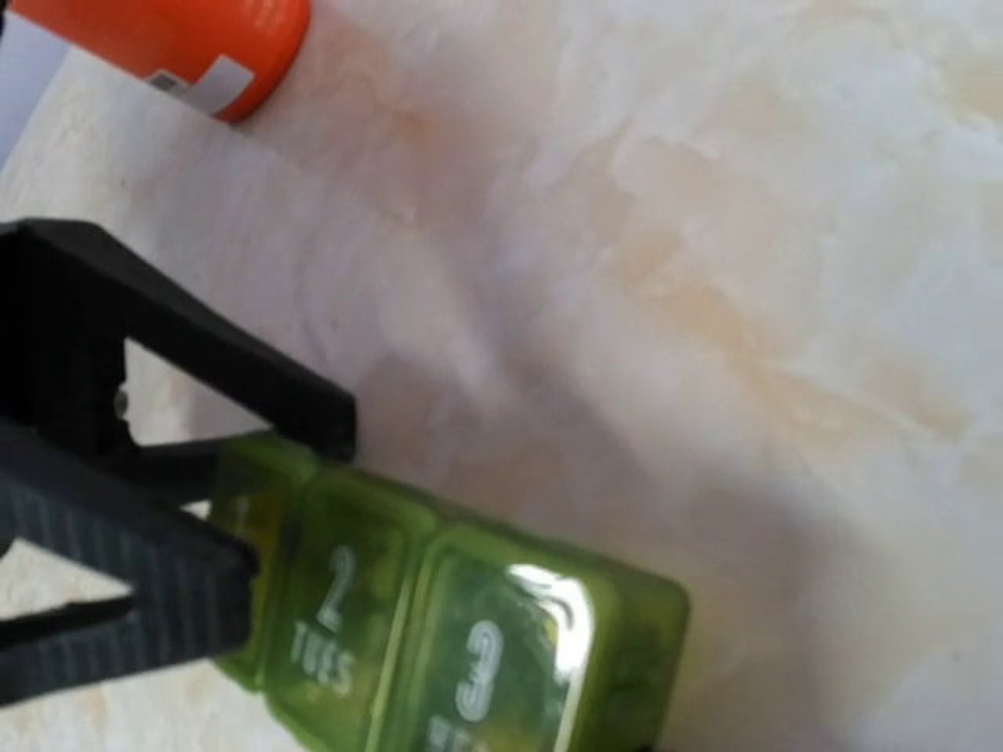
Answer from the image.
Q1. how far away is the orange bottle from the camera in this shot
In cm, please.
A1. 22 cm

